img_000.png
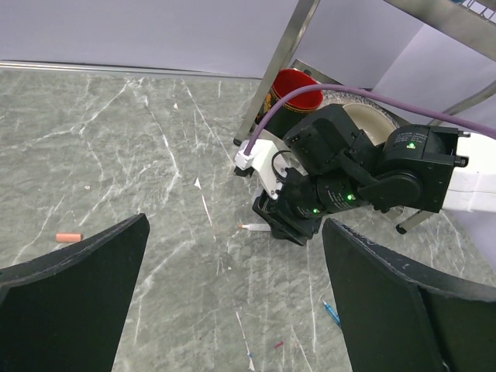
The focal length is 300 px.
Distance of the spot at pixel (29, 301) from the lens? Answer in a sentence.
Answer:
Judging by eye, the spot at pixel (29, 301) is 0.069 metres from the camera.
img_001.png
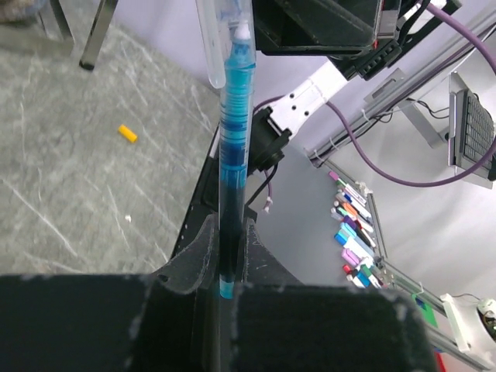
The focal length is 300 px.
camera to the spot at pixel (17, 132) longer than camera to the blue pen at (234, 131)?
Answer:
Yes
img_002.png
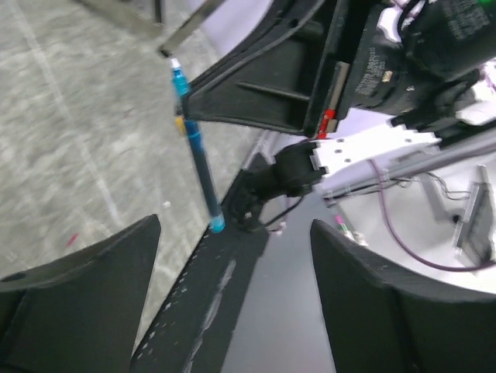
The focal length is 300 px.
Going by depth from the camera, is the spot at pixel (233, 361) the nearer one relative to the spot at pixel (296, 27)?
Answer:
No
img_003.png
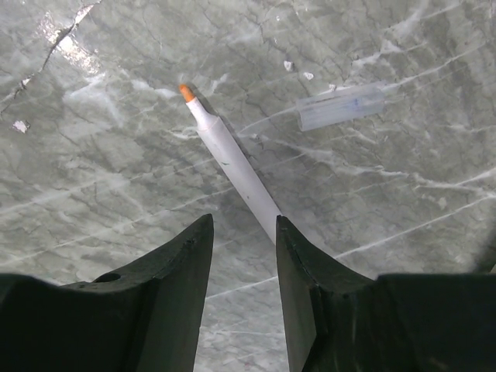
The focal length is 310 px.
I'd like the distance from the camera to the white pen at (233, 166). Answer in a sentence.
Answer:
Looking through the camera, the white pen at (233, 166) is about 0.152 metres away.
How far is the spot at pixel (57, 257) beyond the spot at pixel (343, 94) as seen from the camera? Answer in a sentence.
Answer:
The extra depth of the spot at pixel (57, 257) over the spot at pixel (343, 94) is 0.023 metres.
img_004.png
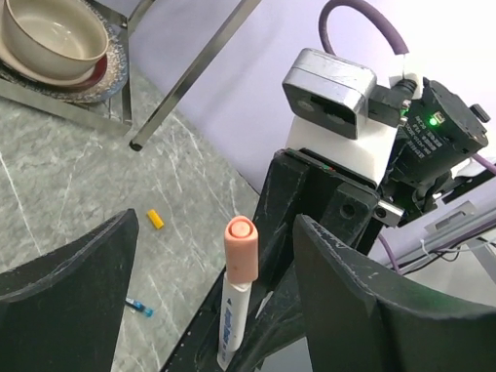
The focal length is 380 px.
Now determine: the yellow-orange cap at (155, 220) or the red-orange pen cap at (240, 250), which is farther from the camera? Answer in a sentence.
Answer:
Out of the yellow-orange cap at (155, 220) and the red-orange pen cap at (240, 250), the one further from the camera is the yellow-orange cap.
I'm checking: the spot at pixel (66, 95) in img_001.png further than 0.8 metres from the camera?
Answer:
No
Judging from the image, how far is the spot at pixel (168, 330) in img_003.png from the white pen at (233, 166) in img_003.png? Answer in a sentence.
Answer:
The distance separating the spot at pixel (168, 330) in img_003.png and the white pen at (233, 166) in img_003.png is roughly 0.090 metres.
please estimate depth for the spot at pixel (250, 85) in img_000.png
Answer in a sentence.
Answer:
The picture puts the spot at pixel (250, 85) in img_000.png at a depth of 0.756 metres.
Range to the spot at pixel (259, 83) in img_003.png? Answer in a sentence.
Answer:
Relative to the camera, the spot at pixel (259, 83) in img_003.png sits at a depth of 0.138 metres.
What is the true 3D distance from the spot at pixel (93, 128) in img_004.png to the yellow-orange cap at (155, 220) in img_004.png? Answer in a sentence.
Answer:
The Euclidean distance from the spot at pixel (93, 128) in img_004.png to the yellow-orange cap at (155, 220) in img_004.png measures 0.183 metres.
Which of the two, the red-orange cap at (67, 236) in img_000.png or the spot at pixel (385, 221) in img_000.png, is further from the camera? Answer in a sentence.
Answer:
Of the red-orange cap at (67, 236) in img_000.png and the spot at pixel (385, 221) in img_000.png, the camera is farther from the spot at pixel (385, 221) in img_000.png.
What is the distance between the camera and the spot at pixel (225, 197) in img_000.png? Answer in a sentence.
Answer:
In camera coordinates, the spot at pixel (225, 197) in img_000.png has a depth of 0.546 metres.
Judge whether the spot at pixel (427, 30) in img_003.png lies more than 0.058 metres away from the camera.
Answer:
Yes
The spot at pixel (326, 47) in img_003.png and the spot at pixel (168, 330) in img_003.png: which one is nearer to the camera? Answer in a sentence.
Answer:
The spot at pixel (326, 47) in img_003.png and the spot at pixel (168, 330) in img_003.png differ in depth, and the closer of them is the spot at pixel (168, 330) in img_003.png.
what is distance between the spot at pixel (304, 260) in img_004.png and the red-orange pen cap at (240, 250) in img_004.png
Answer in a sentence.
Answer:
A string stretched from the spot at pixel (304, 260) in img_004.png to the red-orange pen cap at (240, 250) in img_004.png would measure 0.027 metres.
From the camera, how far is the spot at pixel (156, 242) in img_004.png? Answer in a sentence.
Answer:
Seen from the camera, the spot at pixel (156, 242) in img_004.png lies at a depth of 0.564 metres.
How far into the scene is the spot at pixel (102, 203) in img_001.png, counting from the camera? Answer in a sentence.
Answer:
From where the picture was taken, the spot at pixel (102, 203) in img_001.png is about 0.394 metres away.
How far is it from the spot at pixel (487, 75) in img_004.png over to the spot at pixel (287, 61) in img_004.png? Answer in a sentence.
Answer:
The spot at pixel (287, 61) in img_004.png lies at a distance from the spot at pixel (487, 75) in img_004.png of about 0.354 metres.
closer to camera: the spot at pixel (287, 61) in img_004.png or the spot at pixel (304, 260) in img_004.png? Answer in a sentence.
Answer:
Between the spot at pixel (304, 260) in img_004.png and the spot at pixel (287, 61) in img_004.png, the nearer to the camera turns out to be the spot at pixel (304, 260) in img_004.png.
